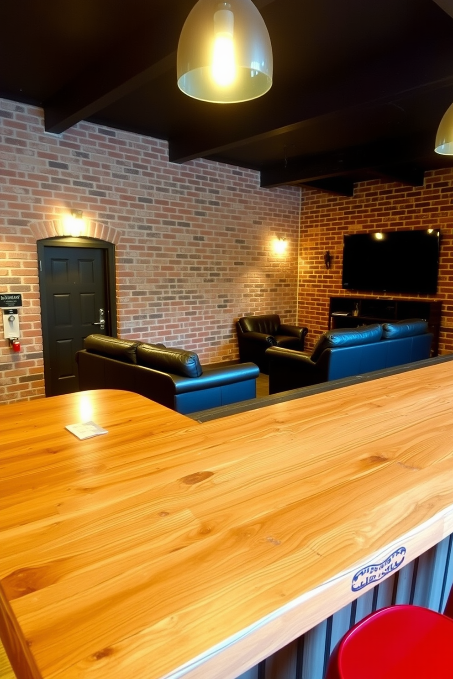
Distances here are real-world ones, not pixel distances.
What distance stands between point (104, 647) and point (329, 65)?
3.65m

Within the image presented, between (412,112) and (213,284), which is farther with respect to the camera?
(213,284)

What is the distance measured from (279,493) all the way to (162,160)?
485 centimetres

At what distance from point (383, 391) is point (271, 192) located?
5.35 m

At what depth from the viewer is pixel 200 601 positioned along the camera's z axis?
0.56 metres

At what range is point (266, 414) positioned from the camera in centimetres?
132

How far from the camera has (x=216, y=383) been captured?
2945mm

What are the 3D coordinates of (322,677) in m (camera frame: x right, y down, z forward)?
(0.22, 0.76, 0.94)

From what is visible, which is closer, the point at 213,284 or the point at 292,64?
the point at 292,64

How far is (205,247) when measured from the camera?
555cm

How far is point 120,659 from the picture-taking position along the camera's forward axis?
0.47m

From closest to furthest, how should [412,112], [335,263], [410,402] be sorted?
[410,402], [412,112], [335,263]

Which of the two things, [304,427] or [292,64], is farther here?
[292,64]

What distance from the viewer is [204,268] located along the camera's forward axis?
5574mm

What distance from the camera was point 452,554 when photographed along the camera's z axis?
3.90 feet

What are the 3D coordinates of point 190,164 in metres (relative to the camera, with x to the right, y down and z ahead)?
(-0.46, -2.20, 5.24)

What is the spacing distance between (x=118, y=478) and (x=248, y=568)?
0.39 m

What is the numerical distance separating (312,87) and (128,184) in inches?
89.3

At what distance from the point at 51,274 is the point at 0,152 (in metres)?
1.17

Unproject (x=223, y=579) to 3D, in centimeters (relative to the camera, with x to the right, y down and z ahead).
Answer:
(0, 35, 60)

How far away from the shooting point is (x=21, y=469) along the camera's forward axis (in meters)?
0.96

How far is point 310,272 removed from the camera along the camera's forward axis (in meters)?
6.94

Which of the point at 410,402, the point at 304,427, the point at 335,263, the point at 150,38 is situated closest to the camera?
the point at 304,427
